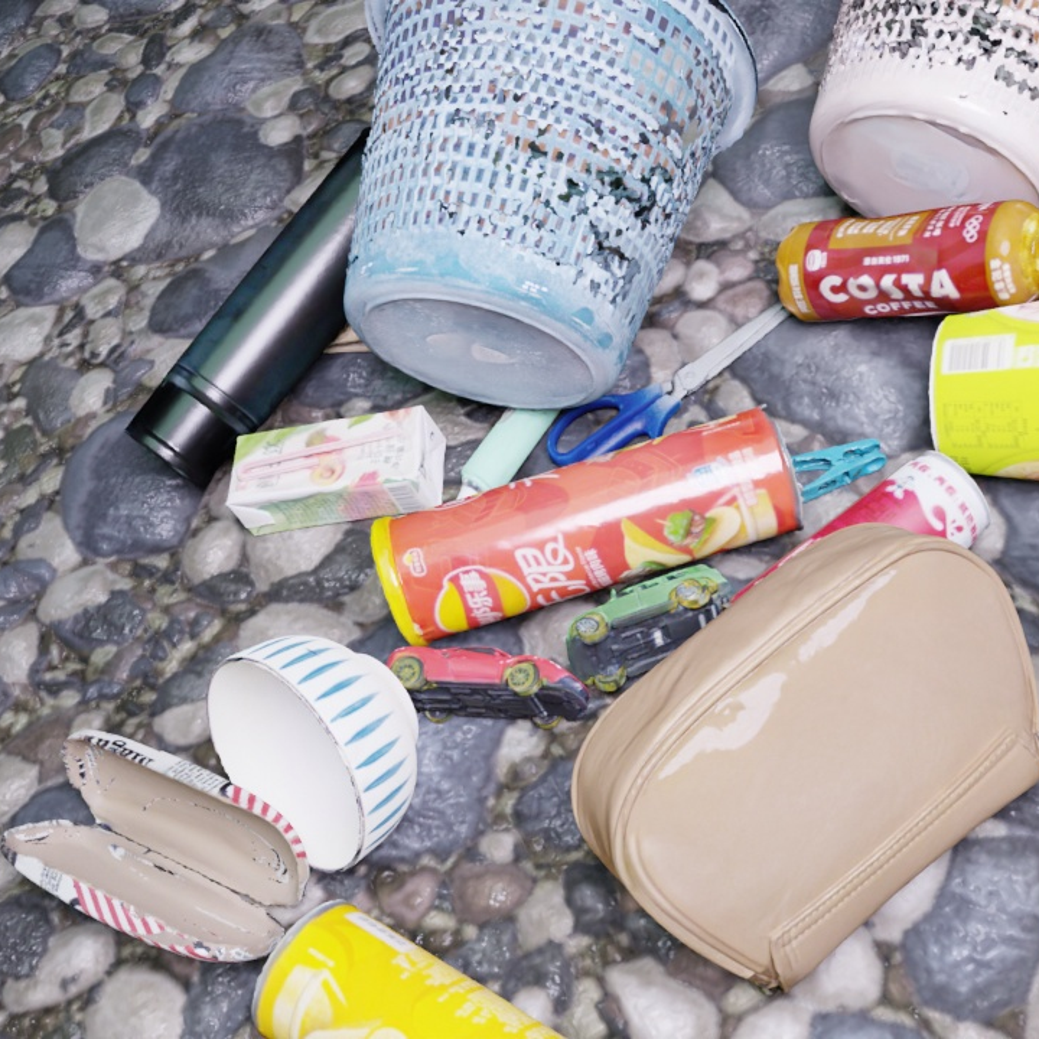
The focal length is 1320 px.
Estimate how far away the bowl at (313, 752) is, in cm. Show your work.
Edges: (314, 636), (314, 869)
True size across the view: about 11.6 cm
Size in the image = 869 - 636 = 233 px
Depth = focal length * true size / size in the image = 1320 * 11.6 / 233 = 65.7 cm
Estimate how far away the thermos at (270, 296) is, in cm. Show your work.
Edges: (366, 138), (128, 433)
True size across the view: about 23.8 cm
Size in the image = sqrt((366 - 128)^2 + (433 - 138)^2) = 379 px
Depth = focal length * true size / size in the image = 1320 * 23.8 / 379 = 82.9 cm
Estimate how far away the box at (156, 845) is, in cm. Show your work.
Edges: (9, 829), (263, 957)
True size across the view: about 14.2 cm
Size in the image = sqrt((263 - 9)^2 + (957 - 829)^2) = 284 px
Depth = focal length * true size / size in the image = 1320 * 14.2 / 284 = 66.0 cm
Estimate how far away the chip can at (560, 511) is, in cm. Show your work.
Edges: (379, 585), (792, 462)
True size across the view: about 22.5 cm
Size in the image = sqrt((792 - 379)^2 + (585 - 462)^2) = 431 px
Depth = focal length * true size / size in the image = 1320 * 22.5 / 431 = 68.9 cm
